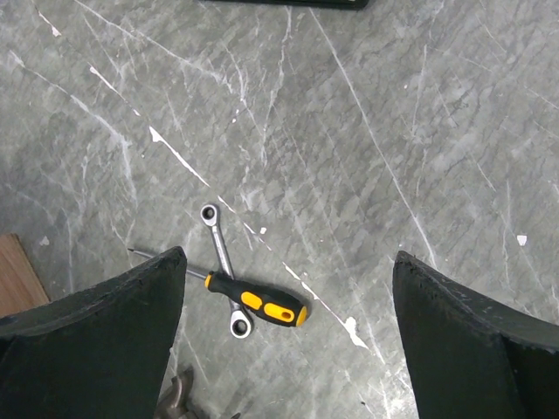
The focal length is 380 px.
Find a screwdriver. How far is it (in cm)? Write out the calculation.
Location: (271, 303)
Endpoints: (203, 281), (306, 317)
Apparent span = √((306 - 203)² + (317 - 281)²) = 109 px
Real span ≈ 10.7 cm
Distance from the camera = focal length × real span / apparent span = 380 × 10.7 / 109 = 37.3 cm
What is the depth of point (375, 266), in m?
0.362
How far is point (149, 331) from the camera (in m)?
0.111
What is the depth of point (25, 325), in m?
0.073
